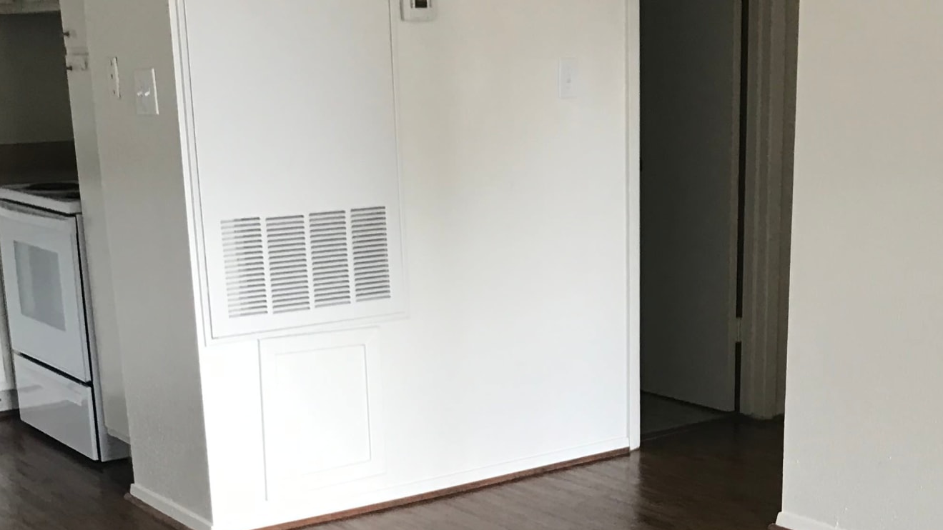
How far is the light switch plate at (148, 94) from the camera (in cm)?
286.1
